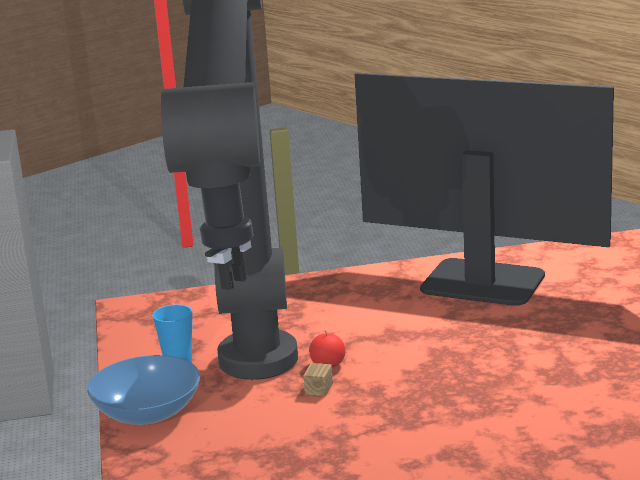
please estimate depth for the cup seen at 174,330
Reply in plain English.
I'd estimate 2.31 m.
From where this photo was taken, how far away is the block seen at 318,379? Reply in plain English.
I'd say 2.21 m.
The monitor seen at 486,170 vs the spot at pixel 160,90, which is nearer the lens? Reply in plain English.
The nearer one is the monitor seen at 486,170.
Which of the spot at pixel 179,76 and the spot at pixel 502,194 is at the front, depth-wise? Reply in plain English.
the spot at pixel 502,194
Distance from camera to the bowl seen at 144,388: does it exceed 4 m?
no
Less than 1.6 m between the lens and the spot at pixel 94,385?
no
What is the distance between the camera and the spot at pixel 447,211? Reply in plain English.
About 2.57 m.
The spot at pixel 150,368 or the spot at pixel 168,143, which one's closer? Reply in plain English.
The spot at pixel 168,143 is closest.
